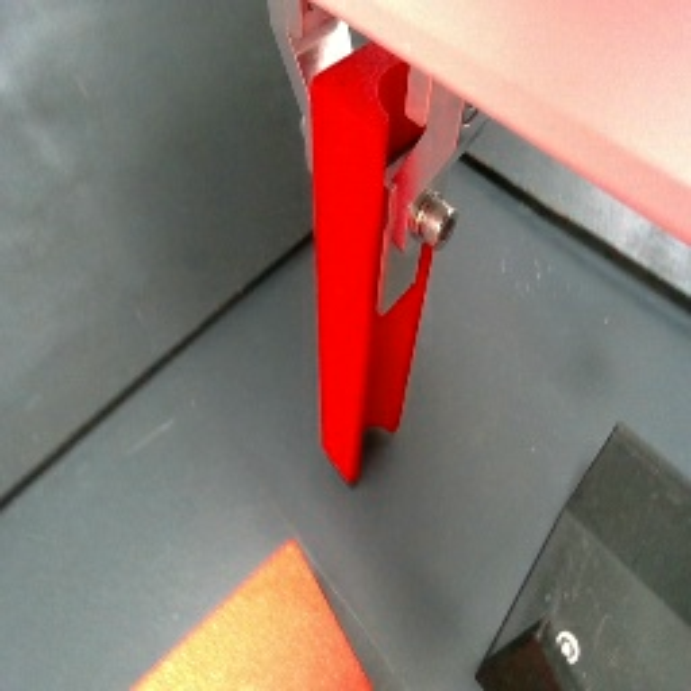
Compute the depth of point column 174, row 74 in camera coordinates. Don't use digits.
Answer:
twenty-five centimetres
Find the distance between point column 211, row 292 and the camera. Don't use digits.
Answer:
twenty-seven centimetres
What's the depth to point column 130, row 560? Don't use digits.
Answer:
twenty-one centimetres
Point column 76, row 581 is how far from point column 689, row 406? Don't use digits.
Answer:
thirty-four centimetres
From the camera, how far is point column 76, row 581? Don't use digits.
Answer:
twenty-one centimetres
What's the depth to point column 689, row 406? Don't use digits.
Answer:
twenty-four centimetres
